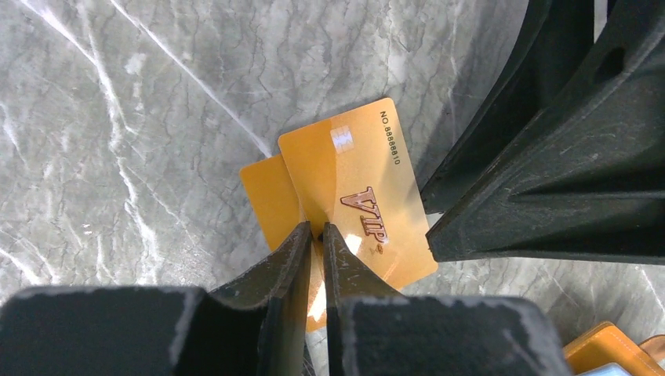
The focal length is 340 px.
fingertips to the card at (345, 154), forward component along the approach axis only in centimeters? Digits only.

2.5

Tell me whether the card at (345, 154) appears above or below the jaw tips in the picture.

above

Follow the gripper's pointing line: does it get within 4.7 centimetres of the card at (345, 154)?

yes

